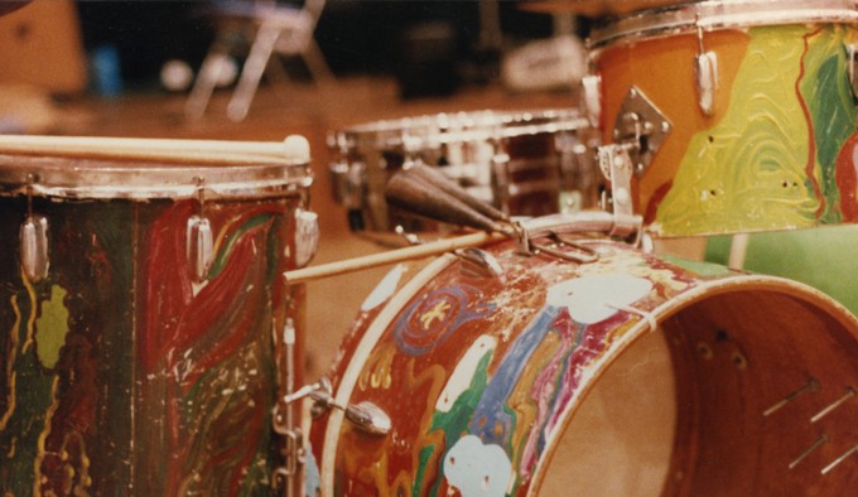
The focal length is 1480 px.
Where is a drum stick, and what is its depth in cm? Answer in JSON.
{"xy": [391, 256], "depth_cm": 152.4}
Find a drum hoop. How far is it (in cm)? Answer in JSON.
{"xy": [473, 128], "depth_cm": 223.9}
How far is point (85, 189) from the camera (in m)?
1.504
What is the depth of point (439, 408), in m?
1.425
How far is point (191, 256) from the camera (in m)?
1.527
